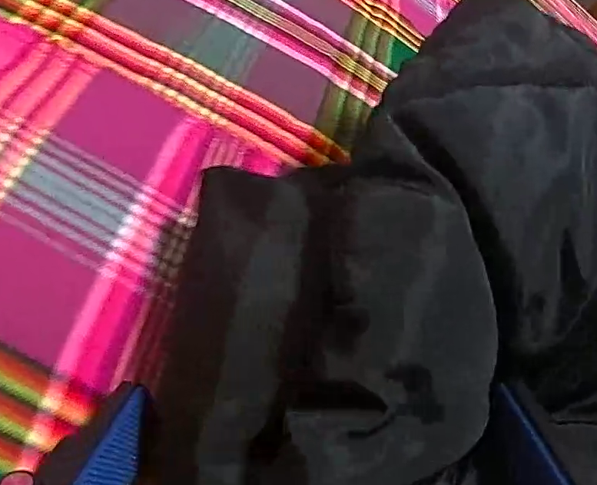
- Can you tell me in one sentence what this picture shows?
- A shiny black piece of fabric, possibly a garment, lies on a bright plaid cloth in pink, purple, orange and green, with blue-and-black gripper tips at the bottom edge.
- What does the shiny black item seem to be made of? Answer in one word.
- Fabric
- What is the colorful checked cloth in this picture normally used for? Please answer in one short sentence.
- A cloth like this is normally used to cover a surface such as a bed or table.
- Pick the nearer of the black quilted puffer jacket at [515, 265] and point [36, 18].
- the black quilted puffer jacket at [515, 265]
